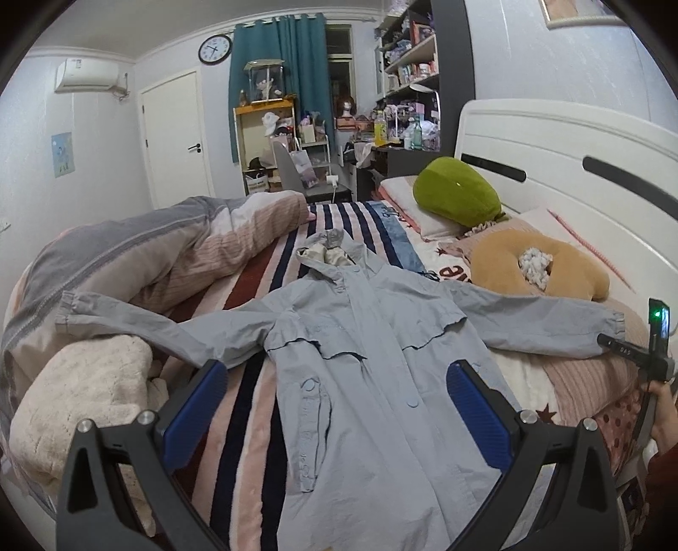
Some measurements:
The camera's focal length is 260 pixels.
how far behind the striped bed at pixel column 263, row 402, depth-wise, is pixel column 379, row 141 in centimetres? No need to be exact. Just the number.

117

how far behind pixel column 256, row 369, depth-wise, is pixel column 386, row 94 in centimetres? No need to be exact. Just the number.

158

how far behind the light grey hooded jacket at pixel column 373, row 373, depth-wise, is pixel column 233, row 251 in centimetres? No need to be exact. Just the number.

31

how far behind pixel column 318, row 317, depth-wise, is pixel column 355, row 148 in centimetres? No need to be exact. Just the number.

169

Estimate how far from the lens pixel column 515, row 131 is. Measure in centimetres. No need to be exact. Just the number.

77

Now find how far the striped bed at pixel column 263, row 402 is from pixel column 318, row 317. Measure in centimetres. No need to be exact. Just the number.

20

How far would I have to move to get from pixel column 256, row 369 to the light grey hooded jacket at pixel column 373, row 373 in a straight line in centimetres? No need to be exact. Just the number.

21

